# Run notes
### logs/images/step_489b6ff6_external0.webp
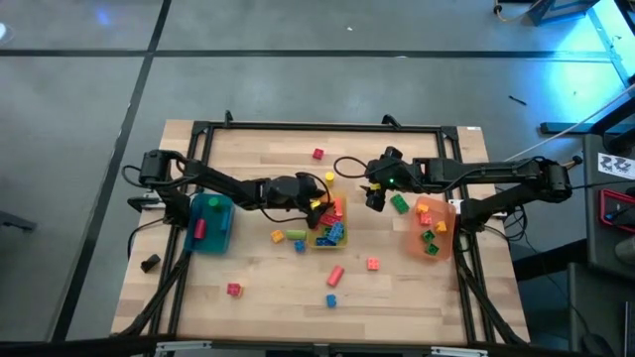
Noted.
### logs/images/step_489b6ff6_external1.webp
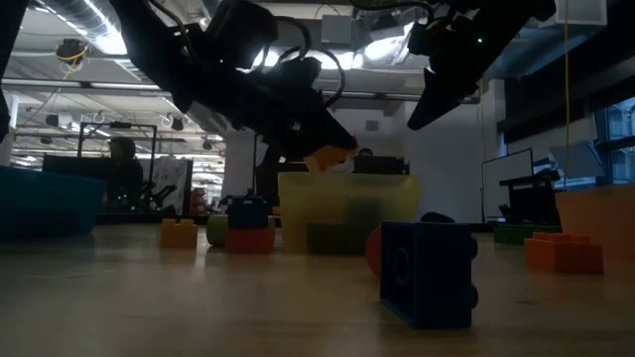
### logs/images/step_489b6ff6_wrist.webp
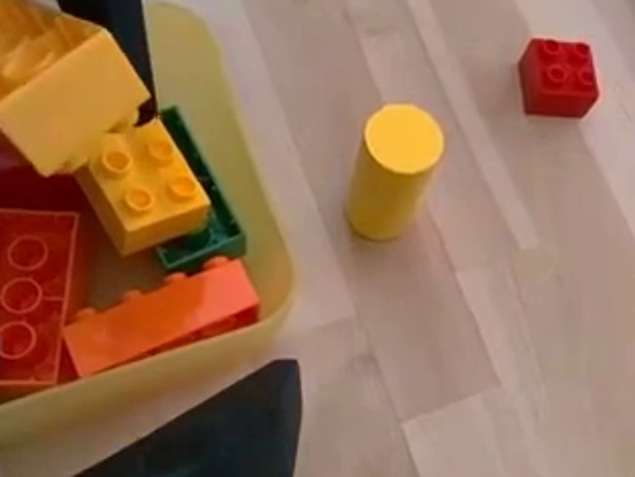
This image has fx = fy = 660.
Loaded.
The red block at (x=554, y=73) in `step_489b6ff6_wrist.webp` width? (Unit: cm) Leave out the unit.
3.8
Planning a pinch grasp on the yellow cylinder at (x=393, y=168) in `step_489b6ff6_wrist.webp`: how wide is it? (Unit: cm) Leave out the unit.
3.0
